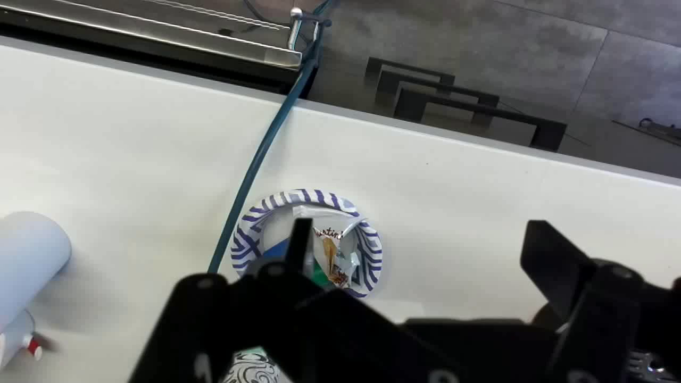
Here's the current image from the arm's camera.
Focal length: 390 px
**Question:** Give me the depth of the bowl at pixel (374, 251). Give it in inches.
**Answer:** 15.0 inches

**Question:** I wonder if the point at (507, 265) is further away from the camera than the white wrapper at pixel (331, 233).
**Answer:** Yes

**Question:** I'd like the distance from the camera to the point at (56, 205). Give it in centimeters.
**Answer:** 39.3 centimeters

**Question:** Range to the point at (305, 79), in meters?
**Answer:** 0.367 meters

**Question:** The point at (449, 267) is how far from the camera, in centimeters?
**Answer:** 43.3 centimeters

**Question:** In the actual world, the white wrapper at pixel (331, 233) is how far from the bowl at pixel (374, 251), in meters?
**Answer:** 0.054 meters

